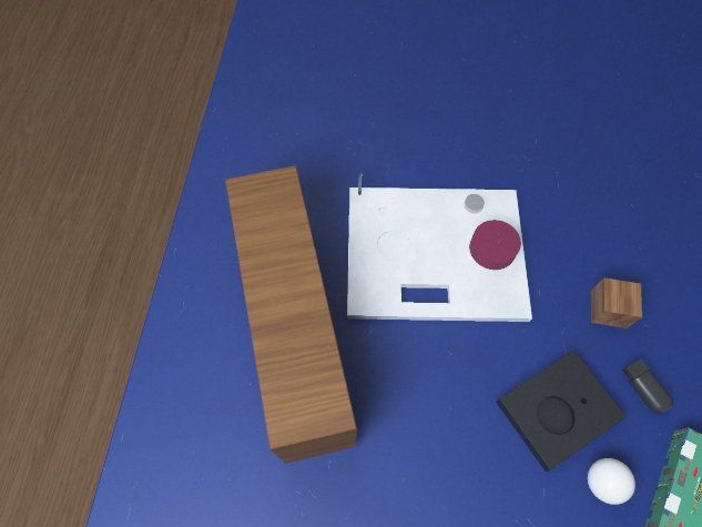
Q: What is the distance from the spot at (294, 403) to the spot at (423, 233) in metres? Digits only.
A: 0.269
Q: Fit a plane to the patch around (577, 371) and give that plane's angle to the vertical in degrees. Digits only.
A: 90
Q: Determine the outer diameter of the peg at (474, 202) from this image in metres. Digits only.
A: 0.022
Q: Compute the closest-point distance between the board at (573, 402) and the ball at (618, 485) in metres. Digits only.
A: 0.015
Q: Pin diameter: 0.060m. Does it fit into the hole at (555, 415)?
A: nope
